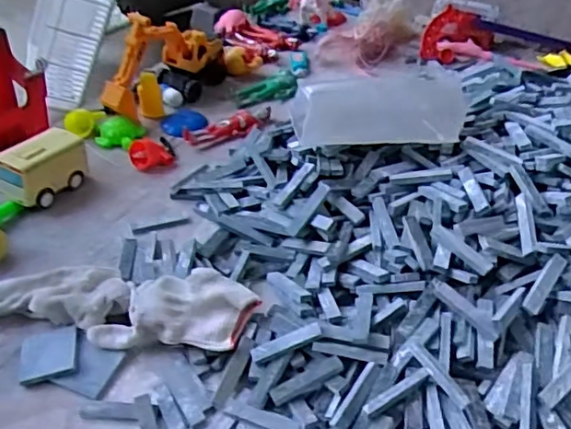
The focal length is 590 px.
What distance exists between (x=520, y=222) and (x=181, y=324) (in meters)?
0.325

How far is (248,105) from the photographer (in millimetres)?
786

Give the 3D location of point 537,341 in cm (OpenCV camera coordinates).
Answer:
(21.2, 10.7, 49.8)

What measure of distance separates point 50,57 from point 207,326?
924mm

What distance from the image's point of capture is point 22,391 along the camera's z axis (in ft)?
1.556

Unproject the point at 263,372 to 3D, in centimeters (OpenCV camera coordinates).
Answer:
(-1.8, 13.1, 48.8)

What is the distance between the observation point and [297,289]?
549 millimetres

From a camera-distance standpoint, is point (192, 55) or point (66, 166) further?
point (192, 55)

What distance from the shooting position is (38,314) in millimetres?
504

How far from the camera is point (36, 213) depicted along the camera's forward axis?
2.004 ft

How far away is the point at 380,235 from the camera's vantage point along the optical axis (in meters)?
0.563

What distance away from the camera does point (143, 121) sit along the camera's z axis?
0.740 metres

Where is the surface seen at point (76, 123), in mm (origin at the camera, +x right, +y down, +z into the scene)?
(-248, -108, 700)

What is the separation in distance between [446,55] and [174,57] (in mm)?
399

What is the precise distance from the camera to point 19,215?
1.969ft

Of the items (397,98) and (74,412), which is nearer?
(74,412)

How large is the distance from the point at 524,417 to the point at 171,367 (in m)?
0.284

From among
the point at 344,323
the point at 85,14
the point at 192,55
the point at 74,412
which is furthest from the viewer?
the point at 85,14

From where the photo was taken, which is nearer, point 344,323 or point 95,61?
point 344,323

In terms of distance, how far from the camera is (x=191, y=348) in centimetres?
50.4

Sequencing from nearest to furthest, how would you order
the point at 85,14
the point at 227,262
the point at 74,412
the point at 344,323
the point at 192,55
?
1. the point at 74,412
2. the point at 344,323
3. the point at 227,262
4. the point at 192,55
5. the point at 85,14

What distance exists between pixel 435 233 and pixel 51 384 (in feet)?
1.173

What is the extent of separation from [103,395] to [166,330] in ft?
0.233
